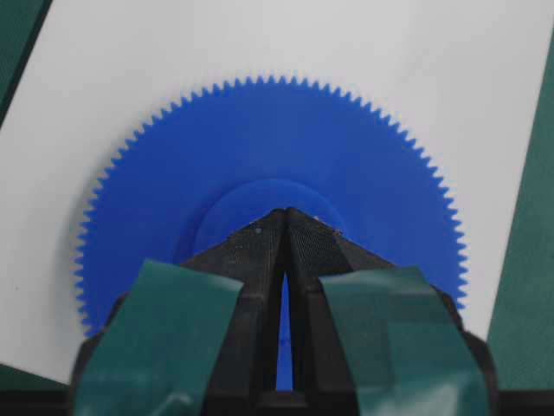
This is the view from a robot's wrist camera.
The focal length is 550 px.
(1) Looking at this photo, what's the depth of the large gear seen at (271, 173) in mm? No need to be exact.
Solution: The camera is 224 millimeters from the large gear seen at (271, 173).
(2) Looking at this photo, what's the depth of point (135, 224) in mm? No need to be exact.
Solution: The camera is 216 millimeters from point (135, 224).
(3) Looking at this photo, what's the depth of point (192, 153) in mm? No need to be exact.
Solution: The camera is 224 millimeters from point (192, 153).
